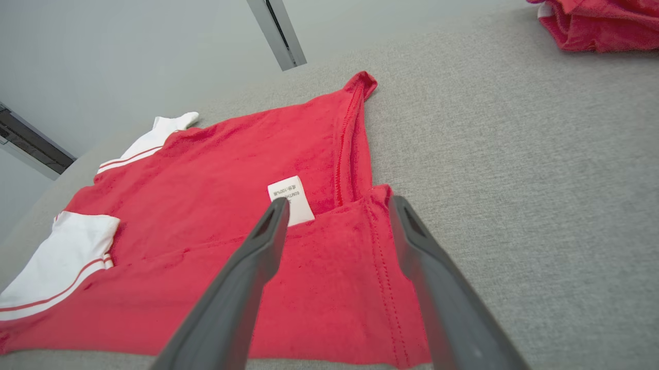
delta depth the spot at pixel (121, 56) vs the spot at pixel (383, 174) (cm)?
Around 51.1 cm.
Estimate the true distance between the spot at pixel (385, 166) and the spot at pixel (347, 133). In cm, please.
Around 4.1 cm.
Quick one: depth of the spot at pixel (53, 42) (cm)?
Around 67.4 cm.
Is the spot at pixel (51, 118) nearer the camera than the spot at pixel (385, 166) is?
No.
